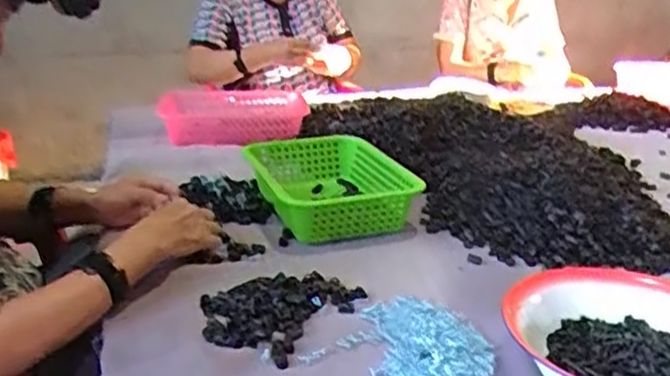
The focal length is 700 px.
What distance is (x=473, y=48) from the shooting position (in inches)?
84.37

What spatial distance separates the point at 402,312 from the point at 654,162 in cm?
85.3

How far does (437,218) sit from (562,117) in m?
0.72

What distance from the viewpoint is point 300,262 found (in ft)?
2.96

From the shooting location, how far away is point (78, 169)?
1.89 meters

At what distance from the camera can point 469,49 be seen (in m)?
2.15

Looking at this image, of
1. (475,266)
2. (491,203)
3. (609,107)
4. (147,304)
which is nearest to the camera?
(147,304)

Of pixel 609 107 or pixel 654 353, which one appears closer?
pixel 654 353

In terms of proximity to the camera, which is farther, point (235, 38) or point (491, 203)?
point (235, 38)

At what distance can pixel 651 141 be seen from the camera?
1547 millimetres

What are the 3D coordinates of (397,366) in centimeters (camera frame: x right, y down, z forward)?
(6.3, 18.1, 70.5)

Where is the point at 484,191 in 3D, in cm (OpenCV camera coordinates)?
(22.5, 0.5, 105.3)

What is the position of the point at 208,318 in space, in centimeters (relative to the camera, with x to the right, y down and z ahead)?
(-13.8, 14.3, 76.2)

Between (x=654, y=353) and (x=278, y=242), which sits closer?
(x=654, y=353)

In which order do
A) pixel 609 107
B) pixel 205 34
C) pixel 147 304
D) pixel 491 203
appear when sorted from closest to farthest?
1. pixel 147 304
2. pixel 491 203
3. pixel 609 107
4. pixel 205 34

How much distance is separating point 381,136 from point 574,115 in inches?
22.54

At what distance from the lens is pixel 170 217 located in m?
0.85

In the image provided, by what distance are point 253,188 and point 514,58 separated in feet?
4.32

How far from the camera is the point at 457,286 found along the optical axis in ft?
2.93

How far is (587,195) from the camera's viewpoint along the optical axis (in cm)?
101.8

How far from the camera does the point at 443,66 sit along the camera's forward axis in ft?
7.16

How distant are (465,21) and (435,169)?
1.15 metres

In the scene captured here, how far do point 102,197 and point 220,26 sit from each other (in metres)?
0.94
